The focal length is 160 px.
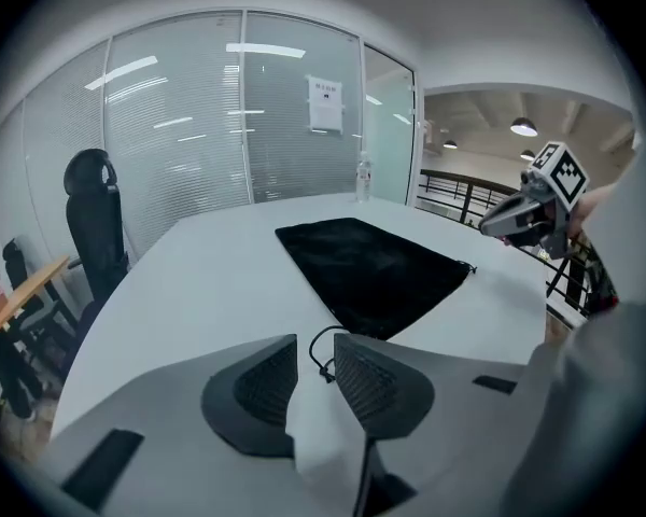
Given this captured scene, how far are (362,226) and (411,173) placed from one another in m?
2.066

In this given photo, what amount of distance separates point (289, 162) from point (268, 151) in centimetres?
18.4

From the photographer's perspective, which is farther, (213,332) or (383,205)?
(383,205)

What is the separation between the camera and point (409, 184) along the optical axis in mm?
1933

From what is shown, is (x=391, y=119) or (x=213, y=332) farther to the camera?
(x=391, y=119)

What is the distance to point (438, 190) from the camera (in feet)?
7.494

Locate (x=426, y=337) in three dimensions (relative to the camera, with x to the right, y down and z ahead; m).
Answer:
(0.107, 0.082, 0.142)

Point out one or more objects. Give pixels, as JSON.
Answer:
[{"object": "office chair", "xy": [93, 228]}]

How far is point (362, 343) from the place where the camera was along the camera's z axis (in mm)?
83

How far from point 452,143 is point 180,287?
5503 millimetres

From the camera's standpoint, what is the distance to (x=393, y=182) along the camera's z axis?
1.937 meters

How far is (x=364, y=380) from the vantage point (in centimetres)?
7.1

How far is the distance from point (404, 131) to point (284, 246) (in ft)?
7.586

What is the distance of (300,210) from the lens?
1.966 ft

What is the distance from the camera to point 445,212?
2230 mm

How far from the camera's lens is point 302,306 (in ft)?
0.608

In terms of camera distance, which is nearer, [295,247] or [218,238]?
[295,247]

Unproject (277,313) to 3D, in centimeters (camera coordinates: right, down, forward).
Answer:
(-5.1, 6.3, 17.4)
